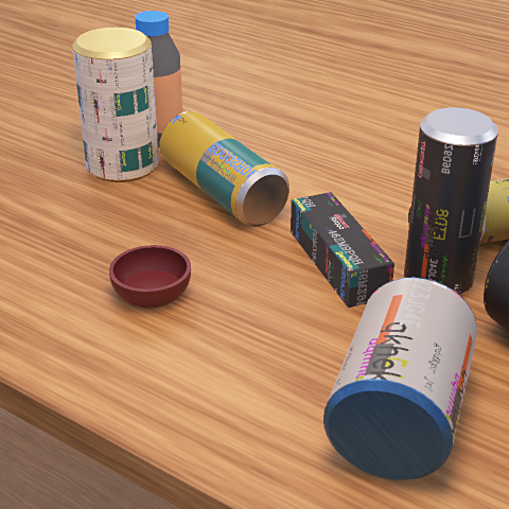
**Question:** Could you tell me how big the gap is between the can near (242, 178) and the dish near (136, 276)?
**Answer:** 7 centimetres

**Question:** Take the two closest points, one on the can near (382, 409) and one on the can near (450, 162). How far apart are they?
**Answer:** 8 centimetres

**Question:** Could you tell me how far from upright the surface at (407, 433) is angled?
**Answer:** 0°

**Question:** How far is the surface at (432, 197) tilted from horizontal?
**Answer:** 90°

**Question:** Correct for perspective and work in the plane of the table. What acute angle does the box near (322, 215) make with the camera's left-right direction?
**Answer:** 69°

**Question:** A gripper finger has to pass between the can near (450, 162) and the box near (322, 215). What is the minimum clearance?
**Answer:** 2 centimetres

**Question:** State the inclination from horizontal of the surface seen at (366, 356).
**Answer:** 32°

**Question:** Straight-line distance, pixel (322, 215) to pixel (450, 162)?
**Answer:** 13 centimetres

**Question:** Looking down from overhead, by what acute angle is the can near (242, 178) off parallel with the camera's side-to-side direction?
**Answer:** 56°

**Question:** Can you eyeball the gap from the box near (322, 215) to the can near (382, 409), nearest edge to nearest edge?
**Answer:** 5 centimetres

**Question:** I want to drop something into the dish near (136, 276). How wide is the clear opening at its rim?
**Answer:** 5 centimetres

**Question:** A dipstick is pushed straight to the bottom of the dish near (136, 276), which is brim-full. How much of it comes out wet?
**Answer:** 2 centimetres

